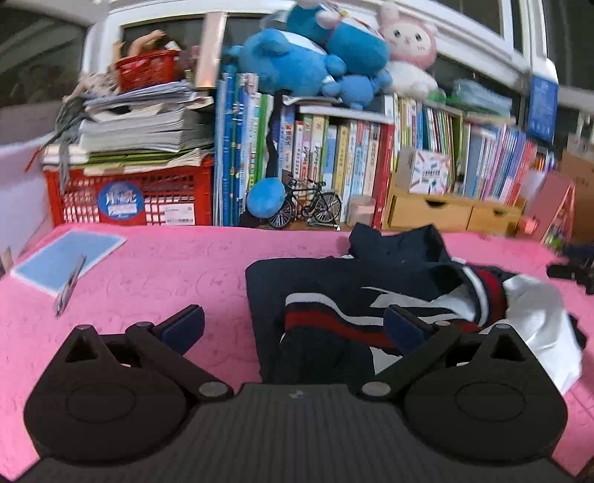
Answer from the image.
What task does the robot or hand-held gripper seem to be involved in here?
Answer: It seems to be handling or folding a dark striped garment on a table.
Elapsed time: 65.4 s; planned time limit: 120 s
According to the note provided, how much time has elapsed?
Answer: The elapsed time is 65.4 seconds.
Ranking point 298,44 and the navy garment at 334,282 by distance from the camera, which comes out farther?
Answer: I think point 298,44.
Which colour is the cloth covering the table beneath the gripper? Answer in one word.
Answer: Pink
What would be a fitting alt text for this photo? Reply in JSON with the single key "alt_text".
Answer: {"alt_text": "A robot gripper facing a dark garment with red and white stripes on a pink-covered table, with books and plush toys behind it."}
